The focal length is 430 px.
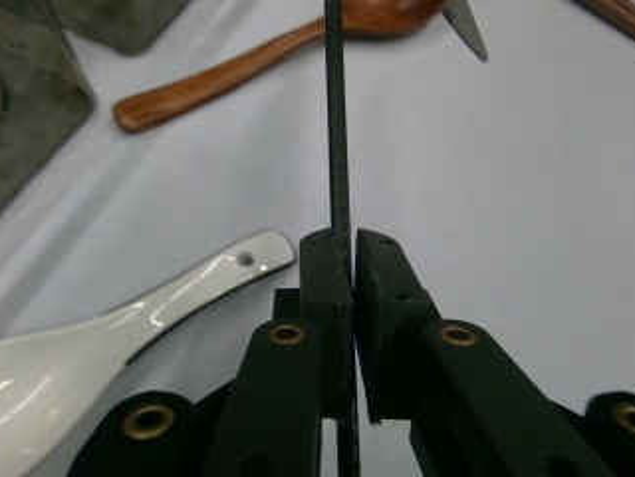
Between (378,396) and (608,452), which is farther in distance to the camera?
(378,396)

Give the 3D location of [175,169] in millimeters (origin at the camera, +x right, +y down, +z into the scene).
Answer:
(-58, -28, 175)

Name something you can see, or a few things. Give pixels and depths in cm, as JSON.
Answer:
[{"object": "black chopstick", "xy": [336, 120], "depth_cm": 11.8}]

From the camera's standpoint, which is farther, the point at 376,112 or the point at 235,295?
the point at 376,112

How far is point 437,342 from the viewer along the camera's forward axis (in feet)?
0.228

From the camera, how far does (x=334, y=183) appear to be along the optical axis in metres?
0.105

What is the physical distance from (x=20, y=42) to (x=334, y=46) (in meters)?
0.103

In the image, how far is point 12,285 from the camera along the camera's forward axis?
0.148 meters

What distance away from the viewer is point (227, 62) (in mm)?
193

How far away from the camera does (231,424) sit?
5.3 centimetres

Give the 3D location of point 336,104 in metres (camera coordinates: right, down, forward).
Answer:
(0.005, -0.038, 0.121)

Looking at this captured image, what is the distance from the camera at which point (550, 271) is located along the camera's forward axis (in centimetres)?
17.1

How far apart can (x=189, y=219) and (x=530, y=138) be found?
0.515 feet

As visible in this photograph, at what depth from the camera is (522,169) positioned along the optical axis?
0.192 metres

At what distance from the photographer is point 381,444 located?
0.432 ft

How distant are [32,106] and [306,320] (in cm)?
14.0

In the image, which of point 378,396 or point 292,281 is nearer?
point 378,396

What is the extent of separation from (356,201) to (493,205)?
0.058 m
